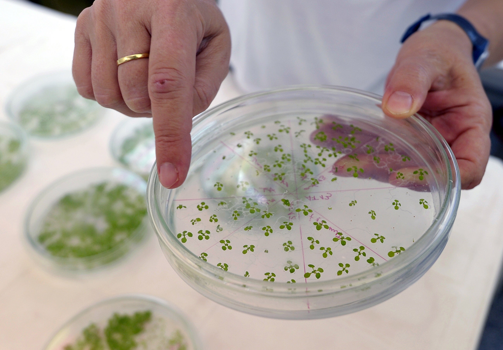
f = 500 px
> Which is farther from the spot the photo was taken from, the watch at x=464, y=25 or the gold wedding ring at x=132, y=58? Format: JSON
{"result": "watch"}
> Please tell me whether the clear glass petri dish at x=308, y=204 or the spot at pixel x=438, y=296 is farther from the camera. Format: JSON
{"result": "spot at pixel x=438, y=296"}
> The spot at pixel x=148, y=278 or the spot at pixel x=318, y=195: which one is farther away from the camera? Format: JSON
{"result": "spot at pixel x=148, y=278"}
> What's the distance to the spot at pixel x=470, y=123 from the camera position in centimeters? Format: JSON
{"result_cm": 30.5}
